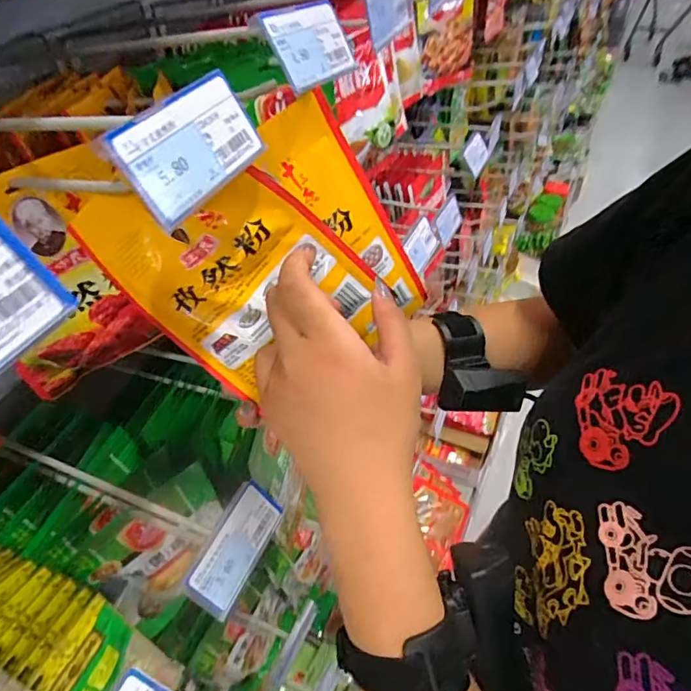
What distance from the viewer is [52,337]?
360 millimetres

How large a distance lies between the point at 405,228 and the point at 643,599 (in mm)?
600

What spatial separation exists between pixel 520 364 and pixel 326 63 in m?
0.276

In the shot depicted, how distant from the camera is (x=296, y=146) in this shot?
0.981 feet

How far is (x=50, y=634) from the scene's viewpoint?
36.7 cm

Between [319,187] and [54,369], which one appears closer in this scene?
[319,187]

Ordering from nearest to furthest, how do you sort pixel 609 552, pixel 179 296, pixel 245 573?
pixel 609 552, pixel 179 296, pixel 245 573

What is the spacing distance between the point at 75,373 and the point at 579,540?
35.1cm

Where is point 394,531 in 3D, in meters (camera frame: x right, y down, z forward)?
(0.024, 0.091, 0.253)

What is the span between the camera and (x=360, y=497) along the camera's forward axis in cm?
25.1

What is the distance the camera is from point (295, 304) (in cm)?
25.8

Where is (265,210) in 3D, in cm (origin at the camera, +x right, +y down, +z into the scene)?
(-4.4, -7.4, 28.3)

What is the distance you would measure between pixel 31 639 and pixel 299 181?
0.368 meters

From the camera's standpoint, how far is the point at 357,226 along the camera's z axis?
33.3 cm

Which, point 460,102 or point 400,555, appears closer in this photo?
point 400,555

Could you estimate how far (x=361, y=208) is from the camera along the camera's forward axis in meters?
0.330

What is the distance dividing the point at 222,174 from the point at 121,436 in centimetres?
34.2

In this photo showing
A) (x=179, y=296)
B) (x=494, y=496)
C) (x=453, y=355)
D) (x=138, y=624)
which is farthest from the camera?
(x=494, y=496)

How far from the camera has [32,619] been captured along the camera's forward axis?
14.86 inches

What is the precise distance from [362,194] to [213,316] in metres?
0.121

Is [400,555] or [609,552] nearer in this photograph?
[609,552]

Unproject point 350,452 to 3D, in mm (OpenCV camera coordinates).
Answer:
(2, 52, 251)

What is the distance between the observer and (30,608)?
1.258 ft
